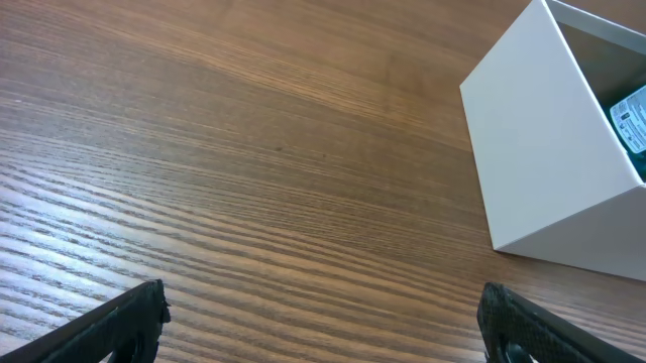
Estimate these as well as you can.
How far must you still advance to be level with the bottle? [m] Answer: 0.233
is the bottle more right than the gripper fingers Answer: Yes
